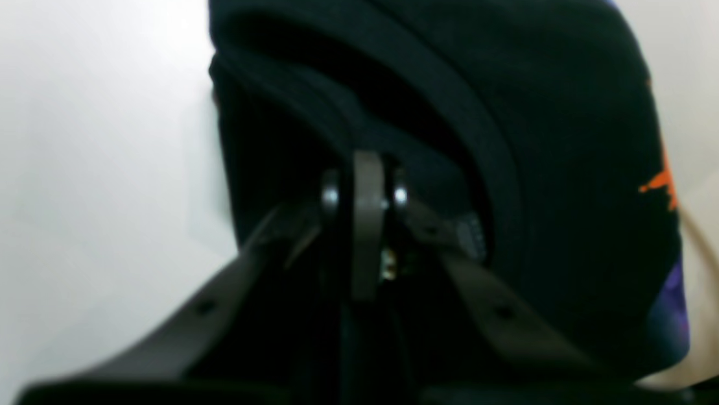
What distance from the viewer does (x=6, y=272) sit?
0.122 metres

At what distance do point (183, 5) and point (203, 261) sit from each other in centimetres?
10.6

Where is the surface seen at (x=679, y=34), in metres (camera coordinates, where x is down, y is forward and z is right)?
(-0.133, 0.276, 0.254)

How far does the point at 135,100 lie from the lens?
13.6cm

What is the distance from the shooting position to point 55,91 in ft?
0.408

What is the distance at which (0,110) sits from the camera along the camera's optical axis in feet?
0.388

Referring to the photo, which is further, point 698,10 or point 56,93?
point 698,10

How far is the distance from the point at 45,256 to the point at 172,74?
8.2cm

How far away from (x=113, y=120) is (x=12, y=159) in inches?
1.38

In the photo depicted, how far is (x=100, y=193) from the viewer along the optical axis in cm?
13.2

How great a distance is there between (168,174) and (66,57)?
5.4cm

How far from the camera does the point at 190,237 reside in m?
0.144

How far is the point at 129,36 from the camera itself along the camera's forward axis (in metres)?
0.134

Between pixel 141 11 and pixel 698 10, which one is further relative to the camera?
pixel 698 10

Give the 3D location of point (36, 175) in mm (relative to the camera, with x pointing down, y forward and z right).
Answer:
(-10, 125, -117)

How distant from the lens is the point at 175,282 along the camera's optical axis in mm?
140

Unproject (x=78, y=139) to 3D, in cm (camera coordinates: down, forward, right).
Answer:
(-2.3, 12.9, -10.5)

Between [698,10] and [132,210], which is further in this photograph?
[698,10]

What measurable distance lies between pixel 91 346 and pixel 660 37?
39.9cm

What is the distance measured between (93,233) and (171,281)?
0.033m

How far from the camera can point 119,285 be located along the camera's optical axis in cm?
13.3
